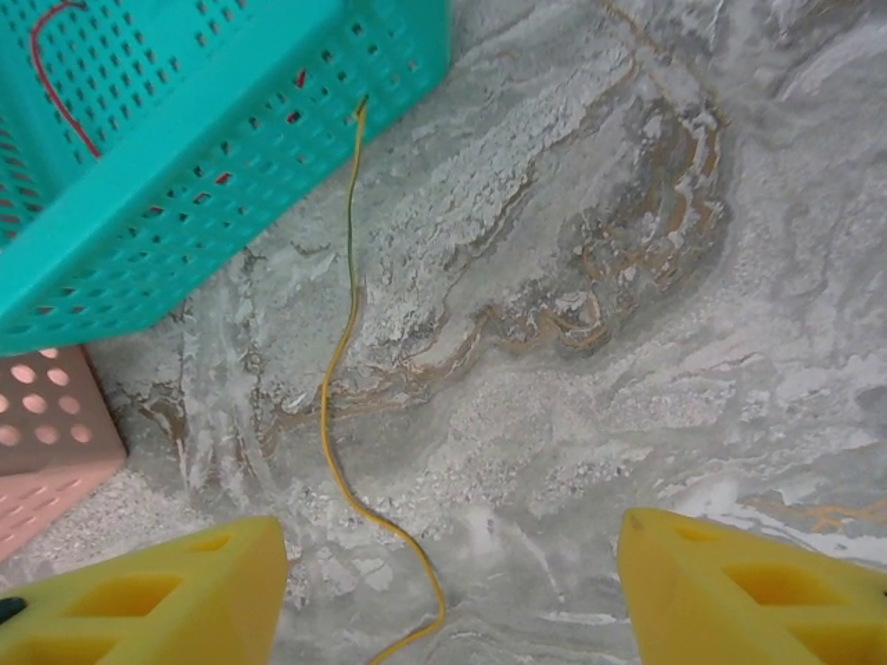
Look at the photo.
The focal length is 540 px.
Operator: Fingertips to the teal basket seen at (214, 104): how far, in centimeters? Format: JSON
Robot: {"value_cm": 11.2}
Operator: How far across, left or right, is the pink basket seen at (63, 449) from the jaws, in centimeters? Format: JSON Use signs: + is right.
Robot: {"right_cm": -15.7}
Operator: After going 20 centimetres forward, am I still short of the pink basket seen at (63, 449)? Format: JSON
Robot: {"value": false}
